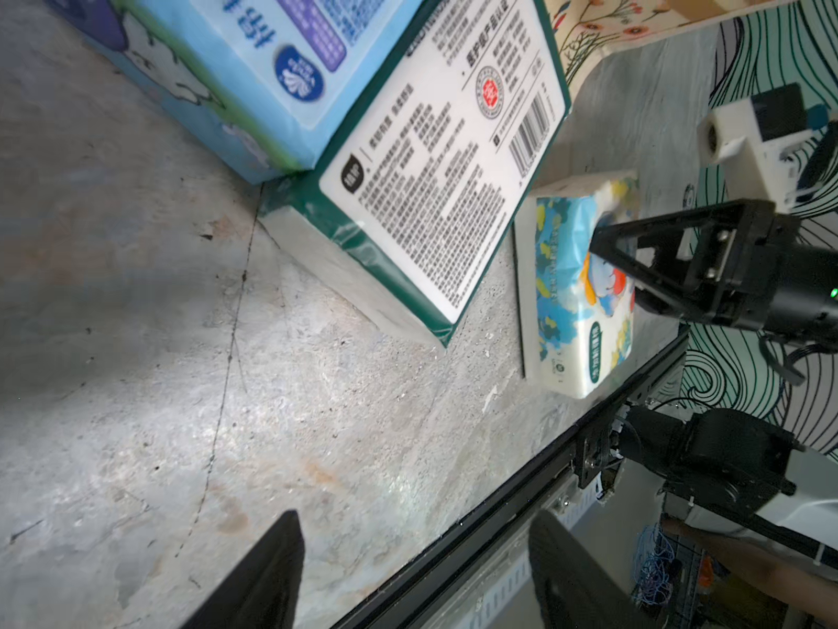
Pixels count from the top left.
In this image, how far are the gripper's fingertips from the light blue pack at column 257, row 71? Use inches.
roughly 4.6 inches

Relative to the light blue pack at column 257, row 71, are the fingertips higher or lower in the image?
lower

